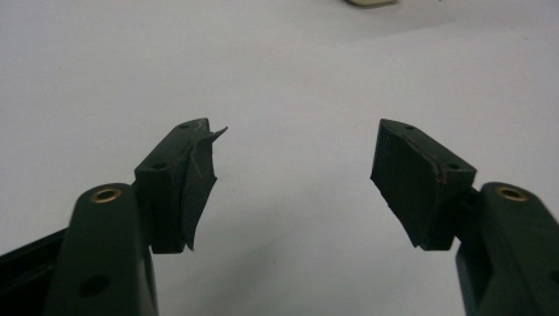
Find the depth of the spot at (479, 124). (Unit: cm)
21.0 centimeters.

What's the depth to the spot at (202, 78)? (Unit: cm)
20.1 centimeters.

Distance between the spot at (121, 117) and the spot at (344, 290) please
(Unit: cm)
15.4 centimeters.

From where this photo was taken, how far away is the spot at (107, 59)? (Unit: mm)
200 millimeters.

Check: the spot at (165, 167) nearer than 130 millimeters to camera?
Yes.

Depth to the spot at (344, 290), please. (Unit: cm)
12.7 centimeters.

